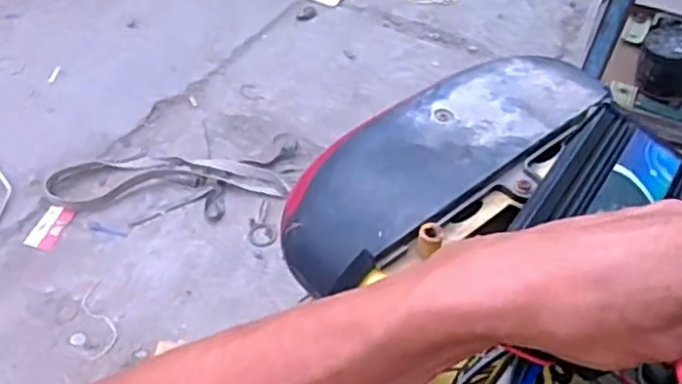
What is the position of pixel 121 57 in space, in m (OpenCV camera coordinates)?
(-0.459, -0.282, 1.424)

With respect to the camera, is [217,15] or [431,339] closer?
[431,339]

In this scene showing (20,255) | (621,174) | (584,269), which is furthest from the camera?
(20,255)

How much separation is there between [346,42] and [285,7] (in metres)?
0.18

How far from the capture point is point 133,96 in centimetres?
135.2

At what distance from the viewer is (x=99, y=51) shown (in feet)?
4.68

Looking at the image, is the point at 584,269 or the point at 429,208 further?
the point at 429,208

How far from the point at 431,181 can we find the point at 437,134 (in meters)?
0.04

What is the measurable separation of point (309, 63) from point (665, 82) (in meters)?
0.69

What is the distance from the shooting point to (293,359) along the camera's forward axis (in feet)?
0.94

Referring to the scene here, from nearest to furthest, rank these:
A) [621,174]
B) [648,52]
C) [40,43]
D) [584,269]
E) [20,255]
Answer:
[584,269] → [621,174] → [20,255] → [648,52] → [40,43]

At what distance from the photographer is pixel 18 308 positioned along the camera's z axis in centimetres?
104.6

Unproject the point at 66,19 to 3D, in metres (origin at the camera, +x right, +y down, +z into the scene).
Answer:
(-0.602, -0.380, 1.495)

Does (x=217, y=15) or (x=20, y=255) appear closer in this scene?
(x=20, y=255)

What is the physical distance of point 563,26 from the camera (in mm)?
1559

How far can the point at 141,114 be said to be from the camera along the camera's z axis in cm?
133.1

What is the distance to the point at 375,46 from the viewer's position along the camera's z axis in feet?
4.90

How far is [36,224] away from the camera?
1.15m

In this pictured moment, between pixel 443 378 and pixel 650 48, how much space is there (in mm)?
1069

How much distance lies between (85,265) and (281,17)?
73.7 centimetres

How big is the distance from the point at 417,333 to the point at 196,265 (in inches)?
34.46

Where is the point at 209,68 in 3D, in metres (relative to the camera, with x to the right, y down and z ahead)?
(-0.274, -0.258, 1.424)

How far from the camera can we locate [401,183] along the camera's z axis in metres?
0.42
